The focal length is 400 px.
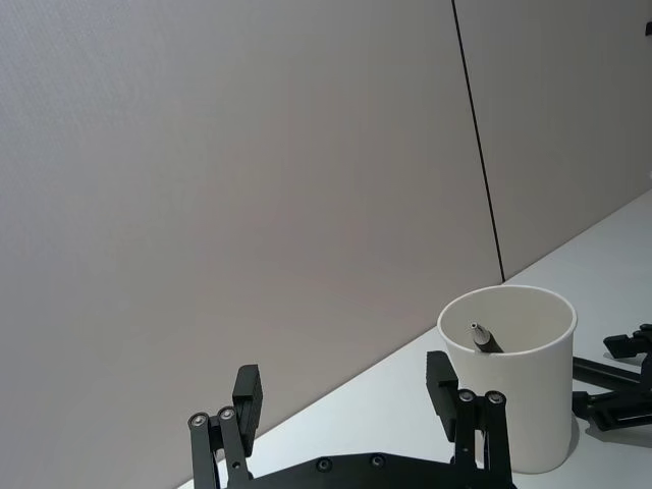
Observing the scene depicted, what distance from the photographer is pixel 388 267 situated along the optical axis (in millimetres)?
439

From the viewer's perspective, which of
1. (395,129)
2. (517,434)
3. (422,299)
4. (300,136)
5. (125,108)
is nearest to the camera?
(517,434)

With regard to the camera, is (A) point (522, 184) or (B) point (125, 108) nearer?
(B) point (125, 108)

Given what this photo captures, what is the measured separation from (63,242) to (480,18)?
475 millimetres

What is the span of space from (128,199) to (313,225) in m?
0.162

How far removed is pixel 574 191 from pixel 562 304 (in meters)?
0.390

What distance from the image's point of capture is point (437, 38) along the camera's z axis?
431 mm

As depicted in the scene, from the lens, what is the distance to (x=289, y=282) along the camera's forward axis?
0.385m

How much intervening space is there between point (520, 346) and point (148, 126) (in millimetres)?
333

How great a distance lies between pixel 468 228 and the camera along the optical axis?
487 mm

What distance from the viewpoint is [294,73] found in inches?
14.24

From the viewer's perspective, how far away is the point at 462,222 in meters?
0.482

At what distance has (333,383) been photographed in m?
0.421

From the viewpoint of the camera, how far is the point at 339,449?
1.143 feet

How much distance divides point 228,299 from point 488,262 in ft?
1.092

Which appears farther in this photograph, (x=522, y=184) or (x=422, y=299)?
(x=522, y=184)

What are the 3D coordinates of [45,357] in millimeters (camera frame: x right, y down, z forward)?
(-210, 89, 296)

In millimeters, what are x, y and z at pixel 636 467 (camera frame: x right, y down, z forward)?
(206, 153, 267)

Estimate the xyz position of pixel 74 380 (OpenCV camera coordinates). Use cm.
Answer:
(-19.5, 11.0, 30.7)

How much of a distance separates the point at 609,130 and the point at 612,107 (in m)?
0.034

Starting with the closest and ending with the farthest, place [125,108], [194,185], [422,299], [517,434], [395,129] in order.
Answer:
[517,434] < [125,108] < [194,185] < [395,129] < [422,299]

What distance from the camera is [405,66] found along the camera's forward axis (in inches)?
16.41

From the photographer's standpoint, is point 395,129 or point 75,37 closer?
point 75,37
